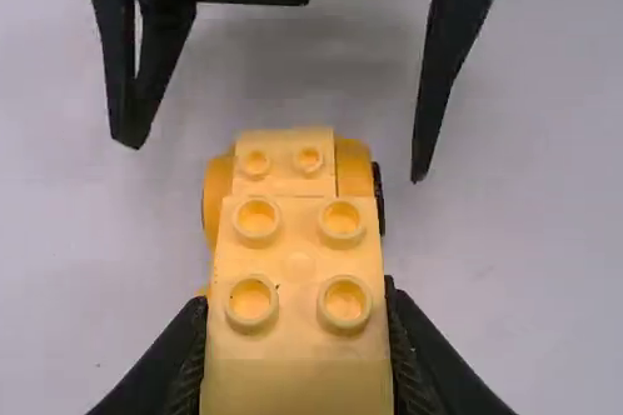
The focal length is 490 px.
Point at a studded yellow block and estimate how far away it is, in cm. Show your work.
Location: (297, 369)
Endpoints: (210, 283), (383, 283)
Span in the image = 383 − 210 = 173 px
Physical span ≈ 3.1 cm
Distance from the camera = focal length × physical span ÷ span in the image = 490 × 3.1 ÷ 173 = 8.8 cm
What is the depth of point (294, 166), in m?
0.12
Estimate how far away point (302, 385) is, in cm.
7.9
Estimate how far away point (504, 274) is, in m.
0.16
